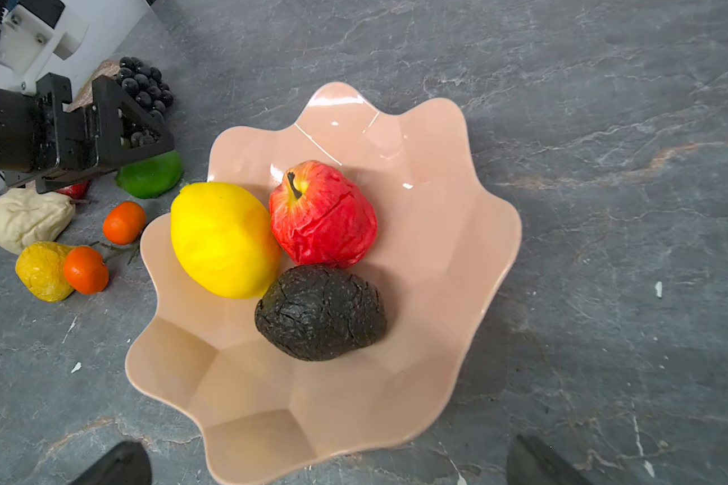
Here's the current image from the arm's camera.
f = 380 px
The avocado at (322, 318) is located 12.0cm from the end effector's fingertips.
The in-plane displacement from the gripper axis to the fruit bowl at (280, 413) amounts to 2.5cm to the left and 9.7cm down.
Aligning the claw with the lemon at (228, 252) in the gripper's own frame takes 6.1cm to the left and 2.9cm down.
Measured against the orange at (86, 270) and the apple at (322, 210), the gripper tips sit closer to the apple.
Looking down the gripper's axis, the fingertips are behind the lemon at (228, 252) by 15.5cm.
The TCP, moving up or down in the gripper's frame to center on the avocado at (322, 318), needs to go 4.5cm down.
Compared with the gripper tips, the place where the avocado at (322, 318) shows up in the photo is higher.
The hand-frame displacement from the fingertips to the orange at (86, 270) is 22.0cm to the left, 9.4cm down and 24.4cm forward.
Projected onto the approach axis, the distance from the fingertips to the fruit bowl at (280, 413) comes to 9.4cm.
